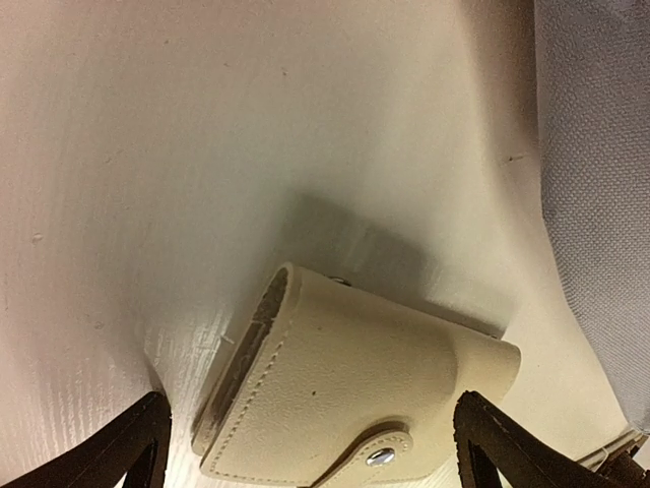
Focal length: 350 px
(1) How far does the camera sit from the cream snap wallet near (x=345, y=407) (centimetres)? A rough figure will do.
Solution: Maybe 9cm.
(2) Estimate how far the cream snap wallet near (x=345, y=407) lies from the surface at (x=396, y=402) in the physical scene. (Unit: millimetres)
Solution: 17mm or so.
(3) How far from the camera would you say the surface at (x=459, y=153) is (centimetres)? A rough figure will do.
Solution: It's about 9cm away.
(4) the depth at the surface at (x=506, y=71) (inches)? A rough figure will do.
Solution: The depth is 4in.
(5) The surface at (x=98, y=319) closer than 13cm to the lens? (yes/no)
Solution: Yes
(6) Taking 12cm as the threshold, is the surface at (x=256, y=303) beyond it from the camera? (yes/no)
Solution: No
